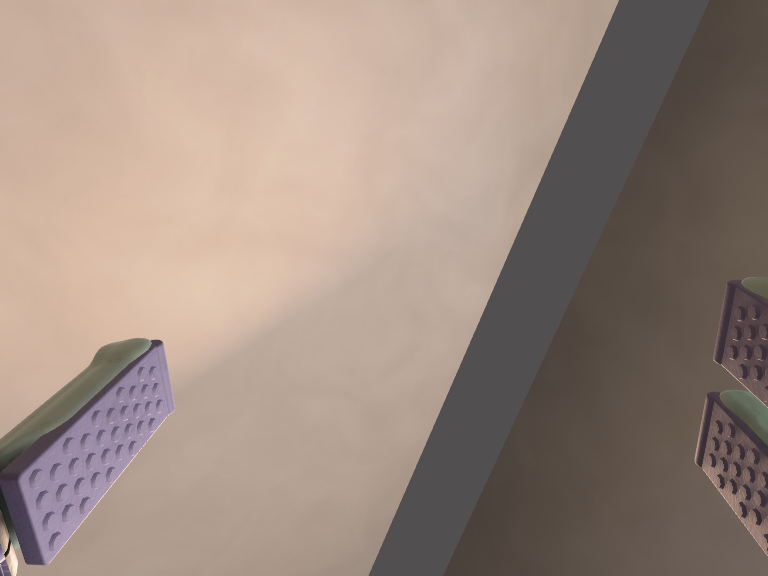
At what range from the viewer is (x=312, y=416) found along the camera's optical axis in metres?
1.77

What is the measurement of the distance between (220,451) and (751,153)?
2.06 m

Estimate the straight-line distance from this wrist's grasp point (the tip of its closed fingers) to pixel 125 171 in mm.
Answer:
1287

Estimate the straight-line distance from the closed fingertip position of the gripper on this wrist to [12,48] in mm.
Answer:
1269

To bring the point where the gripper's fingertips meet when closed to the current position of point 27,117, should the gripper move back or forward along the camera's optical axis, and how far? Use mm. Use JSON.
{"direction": "forward", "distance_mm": 992}

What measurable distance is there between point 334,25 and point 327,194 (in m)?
0.41

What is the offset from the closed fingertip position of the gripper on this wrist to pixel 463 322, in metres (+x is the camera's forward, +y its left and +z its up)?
(1.844, -0.265, -0.100)

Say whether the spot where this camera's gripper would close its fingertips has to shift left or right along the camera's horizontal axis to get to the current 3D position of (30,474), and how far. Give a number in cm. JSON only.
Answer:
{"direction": "left", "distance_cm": 6.5}

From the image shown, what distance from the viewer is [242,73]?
4.267ft

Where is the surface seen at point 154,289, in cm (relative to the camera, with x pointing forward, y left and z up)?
(137.3, 55.3, -0.4)

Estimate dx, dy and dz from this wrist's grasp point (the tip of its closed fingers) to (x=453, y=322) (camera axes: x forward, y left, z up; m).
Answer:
(1.819, -0.227, -0.099)

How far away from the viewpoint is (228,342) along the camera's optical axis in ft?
5.01

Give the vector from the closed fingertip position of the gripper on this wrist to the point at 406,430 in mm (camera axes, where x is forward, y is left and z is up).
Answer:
(1890, -69, -486)

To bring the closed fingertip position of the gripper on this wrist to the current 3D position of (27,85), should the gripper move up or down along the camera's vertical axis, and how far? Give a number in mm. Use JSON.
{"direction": "up", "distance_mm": 411}

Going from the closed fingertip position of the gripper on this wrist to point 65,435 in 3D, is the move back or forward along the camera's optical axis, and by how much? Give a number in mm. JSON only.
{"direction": "back", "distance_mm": 32}

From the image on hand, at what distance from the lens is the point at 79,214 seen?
1.23 meters

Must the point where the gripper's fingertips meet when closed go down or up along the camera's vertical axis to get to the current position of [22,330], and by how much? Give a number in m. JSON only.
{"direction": "down", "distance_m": 0.074}

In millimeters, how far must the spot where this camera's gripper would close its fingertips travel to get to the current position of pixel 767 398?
64

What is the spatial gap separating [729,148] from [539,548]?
5.706ft

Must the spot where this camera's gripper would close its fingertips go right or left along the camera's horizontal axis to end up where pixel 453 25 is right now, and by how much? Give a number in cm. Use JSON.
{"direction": "right", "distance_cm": 17.7}
